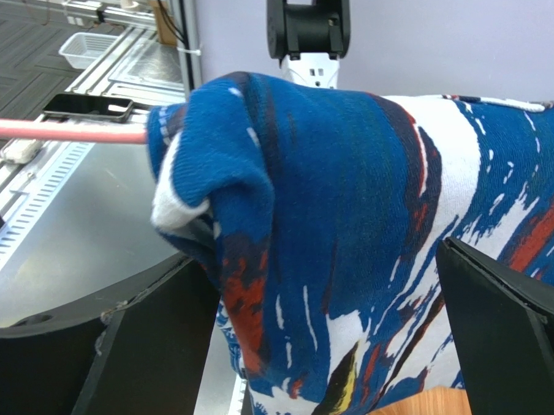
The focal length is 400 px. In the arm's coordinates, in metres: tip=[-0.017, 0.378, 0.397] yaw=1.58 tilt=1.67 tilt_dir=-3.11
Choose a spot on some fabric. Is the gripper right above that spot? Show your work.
Fabric: at (331, 177)
Spot straight below the gripper: below the image
Gap right in the image ≈ -0.004 m
Gap up in the image ≈ -0.005 m (measured parallel to the ground, though from here the point appears above the landing spot)
Image right, in the arm's axes = (cos(yaw), sin(yaw)) = (cos(1.58), sin(1.58)) = (-0.009, 1.000)
Image up, in the arm's axes = (-sin(yaw), cos(yaw)) = (-1.000, -0.009)
Move = gap right × image right + gap up × image up = -0.004 × (-0.009, 1.000) + (-0.005) × (-1.000, -0.009) = (0.005, -0.004) m
Goal = tip + move = (-0.017, 0.378) + (0.005, -0.004) = (-0.012, 0.374) m
Distance to move = √(0.005² + (-0.004)²) = 0.006 m
Lined up (within 0.02 m)? 0.006 < 0.02, so yes
